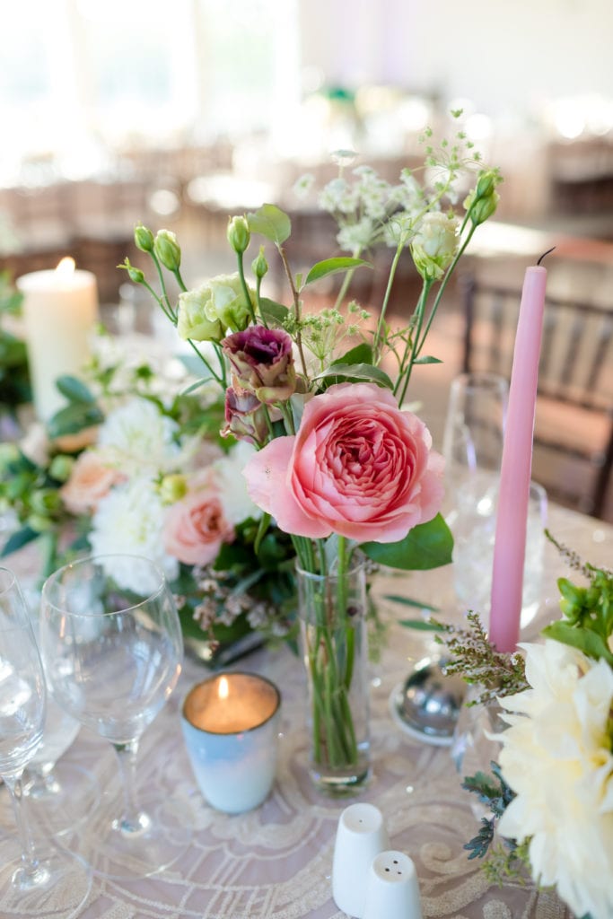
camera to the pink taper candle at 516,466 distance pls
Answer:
roughly 78.3 centimetres
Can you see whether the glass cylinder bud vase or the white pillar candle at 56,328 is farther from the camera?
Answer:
the white pillar candle
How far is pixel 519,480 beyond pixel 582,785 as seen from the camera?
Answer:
roughly 16.0 centimetres
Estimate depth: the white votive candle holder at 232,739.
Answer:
roughly 82.9 centimetres
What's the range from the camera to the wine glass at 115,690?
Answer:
roughly 81.9 centimetres
